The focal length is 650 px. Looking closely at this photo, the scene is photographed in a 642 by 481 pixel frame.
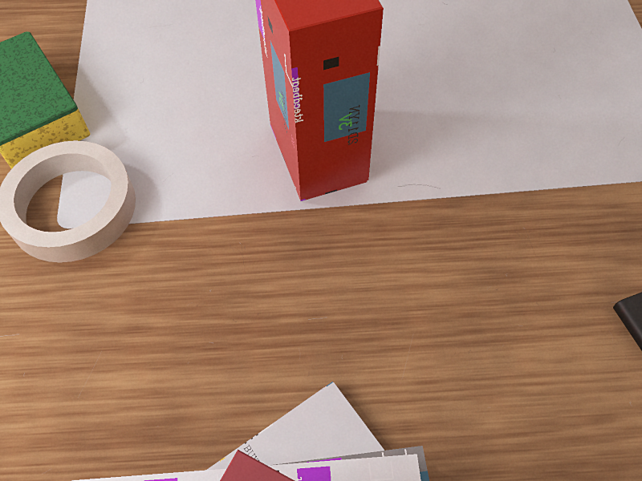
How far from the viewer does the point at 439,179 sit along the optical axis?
0.545 m

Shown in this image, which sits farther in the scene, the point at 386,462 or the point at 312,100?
the point at 312,100

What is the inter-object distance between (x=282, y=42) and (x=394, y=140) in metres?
0.185

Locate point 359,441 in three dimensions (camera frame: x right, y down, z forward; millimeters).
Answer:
(25, 132, 427)

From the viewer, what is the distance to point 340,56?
1.352ft

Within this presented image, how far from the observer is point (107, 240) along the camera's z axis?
1.674 feet

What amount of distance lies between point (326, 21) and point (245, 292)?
211mm

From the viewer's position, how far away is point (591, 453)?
1.413ft

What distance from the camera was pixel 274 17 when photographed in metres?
0.412

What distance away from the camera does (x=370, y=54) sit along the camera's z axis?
0.420 metres

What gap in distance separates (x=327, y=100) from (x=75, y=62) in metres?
0.308

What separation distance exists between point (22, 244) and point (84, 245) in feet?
0.158

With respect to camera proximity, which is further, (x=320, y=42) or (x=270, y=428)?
(x=270, y=428)

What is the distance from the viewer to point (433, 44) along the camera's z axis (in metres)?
0.627

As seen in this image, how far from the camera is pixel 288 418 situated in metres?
0.436

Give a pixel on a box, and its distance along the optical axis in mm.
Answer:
(322,87), 430 mm

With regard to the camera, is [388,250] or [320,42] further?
[388,250]

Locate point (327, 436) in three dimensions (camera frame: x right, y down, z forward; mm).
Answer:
(4, 130, 429)
